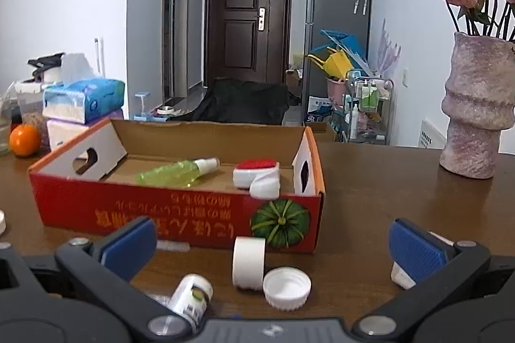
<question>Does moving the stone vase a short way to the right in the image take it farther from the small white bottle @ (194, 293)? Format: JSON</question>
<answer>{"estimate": "yes"}</answer>
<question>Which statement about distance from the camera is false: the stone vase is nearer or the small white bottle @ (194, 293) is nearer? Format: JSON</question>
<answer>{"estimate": "the stone vase is nearer"}</answer>
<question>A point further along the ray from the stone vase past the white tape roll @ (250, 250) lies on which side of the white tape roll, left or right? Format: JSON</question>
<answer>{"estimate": "left"}</answer>
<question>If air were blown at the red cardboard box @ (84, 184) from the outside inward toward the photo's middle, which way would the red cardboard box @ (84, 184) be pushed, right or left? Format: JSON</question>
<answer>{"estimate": "right"}</answer>
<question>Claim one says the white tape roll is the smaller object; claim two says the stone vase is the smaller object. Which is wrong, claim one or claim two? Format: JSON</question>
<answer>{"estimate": "claim two"}</answer>
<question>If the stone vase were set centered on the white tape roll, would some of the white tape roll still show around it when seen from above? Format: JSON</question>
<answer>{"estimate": "no"}</answer>
